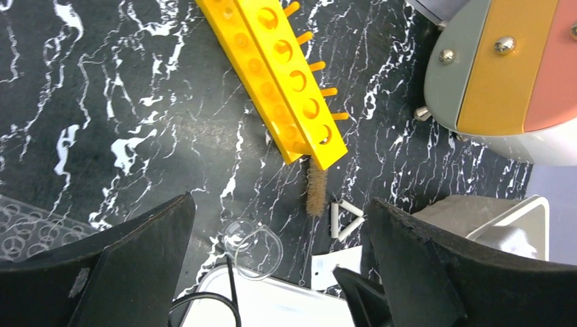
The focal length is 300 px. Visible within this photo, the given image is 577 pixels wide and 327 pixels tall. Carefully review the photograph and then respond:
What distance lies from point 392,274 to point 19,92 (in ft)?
1.14

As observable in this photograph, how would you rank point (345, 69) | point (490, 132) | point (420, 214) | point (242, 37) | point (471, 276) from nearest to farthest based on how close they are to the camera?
point (471, 276) → point (242, 37) → point (490, 132) → point (345, 69) → point (420, 214)

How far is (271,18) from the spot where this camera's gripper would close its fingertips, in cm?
20.8

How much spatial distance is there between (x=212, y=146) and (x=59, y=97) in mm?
158

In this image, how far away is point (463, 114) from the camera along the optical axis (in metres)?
0.41

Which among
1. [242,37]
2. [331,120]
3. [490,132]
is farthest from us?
[490,132]

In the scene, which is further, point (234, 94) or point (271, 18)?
point (234, 94)

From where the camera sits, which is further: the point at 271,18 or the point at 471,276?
the point at 271,18

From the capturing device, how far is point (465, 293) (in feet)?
0.23

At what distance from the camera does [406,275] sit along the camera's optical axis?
0.10 meters

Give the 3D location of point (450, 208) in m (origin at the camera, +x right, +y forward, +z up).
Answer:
(0.289, 0.503, -0.072)

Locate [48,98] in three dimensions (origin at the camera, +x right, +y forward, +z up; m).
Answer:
(-0.228, 0.281, 0.066)

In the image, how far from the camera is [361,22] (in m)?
0.43

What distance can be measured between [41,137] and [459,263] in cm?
35.4

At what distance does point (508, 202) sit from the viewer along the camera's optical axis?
1.498 feet

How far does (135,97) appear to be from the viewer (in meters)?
0.32

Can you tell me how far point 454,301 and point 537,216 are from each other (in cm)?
53.1

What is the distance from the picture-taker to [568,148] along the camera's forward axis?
0.36m

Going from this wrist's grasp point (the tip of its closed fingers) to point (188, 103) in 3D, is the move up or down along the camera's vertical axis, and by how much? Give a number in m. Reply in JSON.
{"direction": "up", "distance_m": 0.091}

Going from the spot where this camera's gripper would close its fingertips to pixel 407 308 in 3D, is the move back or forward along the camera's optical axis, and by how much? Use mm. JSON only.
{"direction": "back", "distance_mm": 46}

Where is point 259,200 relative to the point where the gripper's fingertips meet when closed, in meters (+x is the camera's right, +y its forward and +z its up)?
(-0.029, 0.245, -0.028)

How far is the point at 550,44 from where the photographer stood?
338 mm

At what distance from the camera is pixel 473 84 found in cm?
40.3

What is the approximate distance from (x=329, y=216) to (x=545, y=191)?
0.61 m

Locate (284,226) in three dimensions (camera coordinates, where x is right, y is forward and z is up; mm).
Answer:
(2, 417, -85)

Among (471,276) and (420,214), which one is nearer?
(471,276)

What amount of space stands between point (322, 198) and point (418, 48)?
0.31 meters
